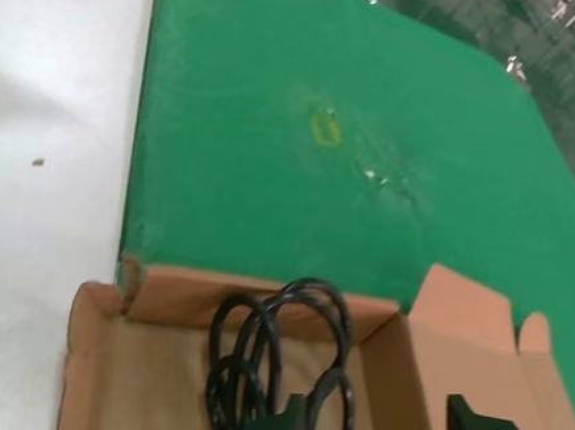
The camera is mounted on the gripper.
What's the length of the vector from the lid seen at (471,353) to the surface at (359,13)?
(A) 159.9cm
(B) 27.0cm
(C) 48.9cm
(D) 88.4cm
C
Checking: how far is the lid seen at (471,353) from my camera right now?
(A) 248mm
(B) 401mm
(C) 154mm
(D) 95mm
B
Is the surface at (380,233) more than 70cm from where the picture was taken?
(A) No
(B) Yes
A
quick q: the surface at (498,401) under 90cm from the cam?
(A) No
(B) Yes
B
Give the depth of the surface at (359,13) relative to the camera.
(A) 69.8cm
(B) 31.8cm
A
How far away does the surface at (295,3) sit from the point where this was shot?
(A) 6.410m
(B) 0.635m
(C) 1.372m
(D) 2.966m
B
